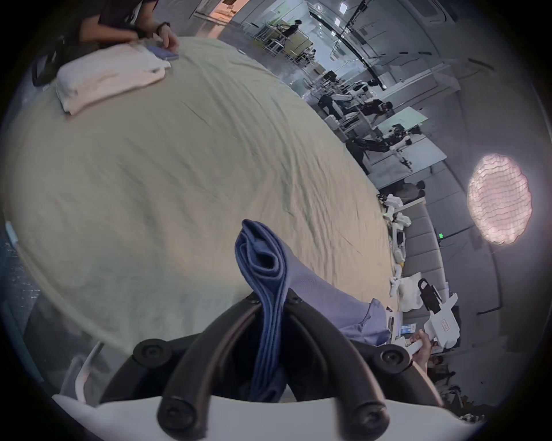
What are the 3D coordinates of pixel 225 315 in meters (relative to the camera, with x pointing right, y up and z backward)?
(-0.027, -0.050, -0.073)

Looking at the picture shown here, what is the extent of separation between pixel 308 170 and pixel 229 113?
0.269 m

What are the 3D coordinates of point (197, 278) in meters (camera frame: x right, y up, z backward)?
(-0.102, -0.075, -0.186)

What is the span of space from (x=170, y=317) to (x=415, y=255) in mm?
1467

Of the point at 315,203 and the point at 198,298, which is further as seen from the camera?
the point at 315,203

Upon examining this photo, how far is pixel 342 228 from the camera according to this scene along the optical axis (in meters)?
0.487

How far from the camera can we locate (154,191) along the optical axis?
178 millimetres

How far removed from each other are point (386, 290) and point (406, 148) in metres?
3.470

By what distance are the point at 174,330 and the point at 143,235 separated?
121 mm

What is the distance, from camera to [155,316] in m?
0.134

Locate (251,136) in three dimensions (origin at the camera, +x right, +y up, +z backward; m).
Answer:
(-0.059, 0.199, -0.346)

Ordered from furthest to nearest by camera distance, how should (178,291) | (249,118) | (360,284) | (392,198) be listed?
(392,198) > (360,284) > (249,118) > (178,291)

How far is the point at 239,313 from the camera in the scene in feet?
0.249

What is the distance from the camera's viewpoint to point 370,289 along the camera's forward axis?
0.507 m

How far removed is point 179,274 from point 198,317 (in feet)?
0.201

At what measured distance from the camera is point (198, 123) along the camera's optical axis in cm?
25.8

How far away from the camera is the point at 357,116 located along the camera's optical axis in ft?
10.211

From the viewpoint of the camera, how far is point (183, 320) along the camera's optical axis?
15.4cm

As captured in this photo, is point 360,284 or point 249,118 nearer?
point 249,118

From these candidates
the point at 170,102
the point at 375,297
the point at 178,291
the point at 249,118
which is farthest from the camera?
the point at 375,297

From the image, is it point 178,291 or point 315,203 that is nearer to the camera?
point 178,291

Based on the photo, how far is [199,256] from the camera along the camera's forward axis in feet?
0.651

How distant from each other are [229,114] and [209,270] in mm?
343
